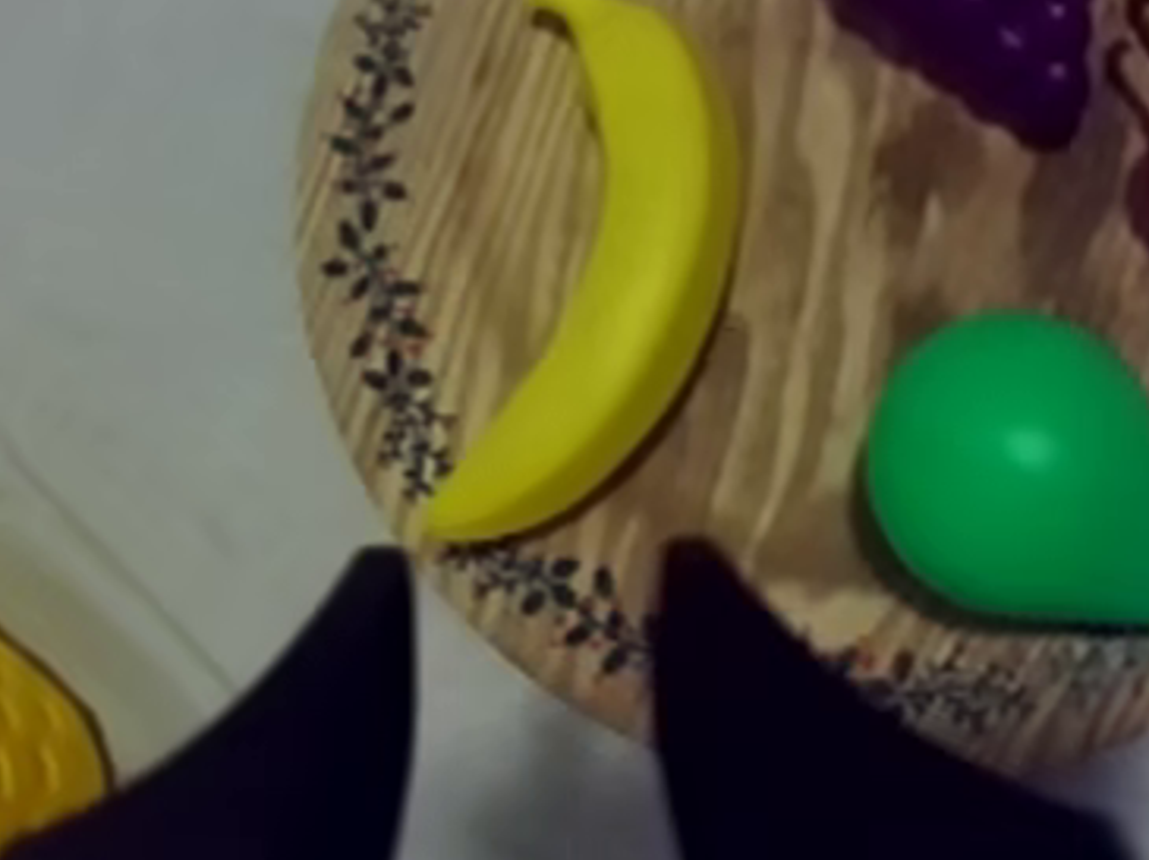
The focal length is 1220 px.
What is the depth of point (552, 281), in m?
0.336
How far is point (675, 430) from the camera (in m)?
0.320
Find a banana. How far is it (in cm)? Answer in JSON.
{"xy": [618, 259], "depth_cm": 29.6}
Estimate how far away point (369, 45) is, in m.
0.359
